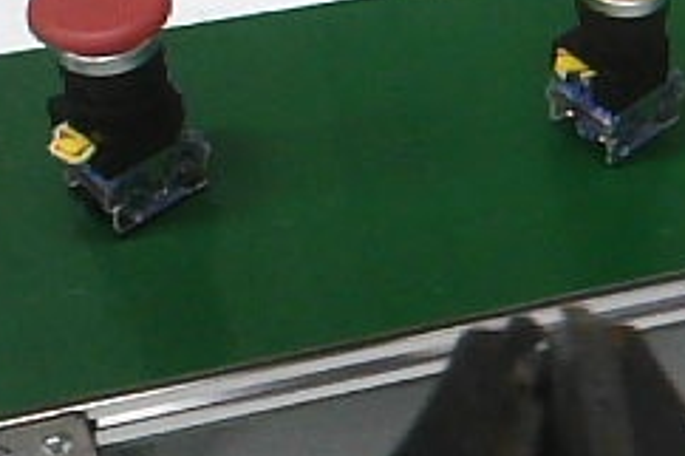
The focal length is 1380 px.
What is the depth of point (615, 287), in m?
0.404
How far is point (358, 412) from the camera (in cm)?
45.4
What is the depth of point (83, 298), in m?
0.398
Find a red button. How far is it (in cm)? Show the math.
Pixel: (100, 7)
Opposite edges: (29, 8), (168, 8)
Span in the image = 168 - 29 = 139 px
True span: about 3.6 cm
Depth = focal length * true span / span in the image = 1380 * 3.6 / 139 = 35.7 cm
